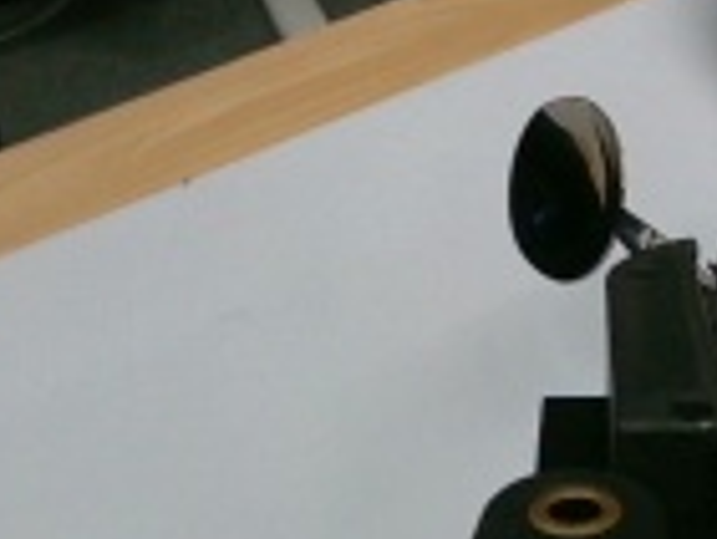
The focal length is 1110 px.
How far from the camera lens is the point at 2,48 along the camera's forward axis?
189.1 cm

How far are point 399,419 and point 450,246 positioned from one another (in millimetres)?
66

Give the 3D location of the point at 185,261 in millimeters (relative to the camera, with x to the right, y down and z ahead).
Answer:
(-52, -2, 373)

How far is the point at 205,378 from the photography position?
332mm

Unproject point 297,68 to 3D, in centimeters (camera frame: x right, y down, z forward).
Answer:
(-2.2, -8.3, 47.4)

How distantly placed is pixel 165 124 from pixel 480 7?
137mm

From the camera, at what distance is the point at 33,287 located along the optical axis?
385 millimetres

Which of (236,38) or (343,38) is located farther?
(236,38)

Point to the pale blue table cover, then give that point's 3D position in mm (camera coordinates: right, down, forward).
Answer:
(38, 429), at (-87, 46, 338)

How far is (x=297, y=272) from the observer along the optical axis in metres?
0.354

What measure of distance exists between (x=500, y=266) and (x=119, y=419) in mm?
116

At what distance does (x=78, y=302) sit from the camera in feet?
1.224

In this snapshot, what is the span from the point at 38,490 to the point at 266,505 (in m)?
0.067

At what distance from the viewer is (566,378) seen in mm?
292

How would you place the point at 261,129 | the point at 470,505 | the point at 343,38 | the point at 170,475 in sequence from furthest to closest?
the point at 343,38
the point at 261,129
the point at 170,475
the point at 470,505

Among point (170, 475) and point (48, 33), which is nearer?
point (170, 475)

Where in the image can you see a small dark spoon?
[566, 190]

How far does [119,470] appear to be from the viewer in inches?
12.52

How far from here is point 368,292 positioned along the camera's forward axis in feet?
1.111
